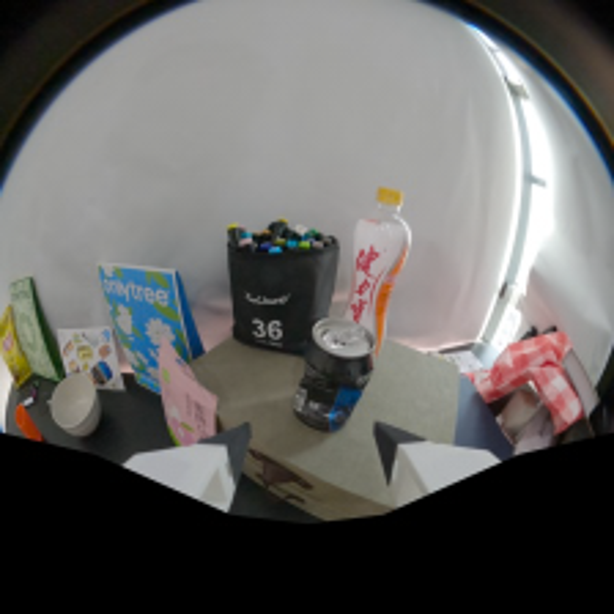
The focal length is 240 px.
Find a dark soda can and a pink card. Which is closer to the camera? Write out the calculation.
Dark soda can: at (341, 352), depth ≈ 18.5 cm
Pink card: at (190, 407), depth ≈ 26.0 cm
Comparison: 18.5 < 26.0
Closer: dark soda can
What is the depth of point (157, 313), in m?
0.297
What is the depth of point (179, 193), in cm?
30.6
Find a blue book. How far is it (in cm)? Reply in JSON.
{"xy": [149, 305], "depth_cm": 29.4}
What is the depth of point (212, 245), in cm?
36.4
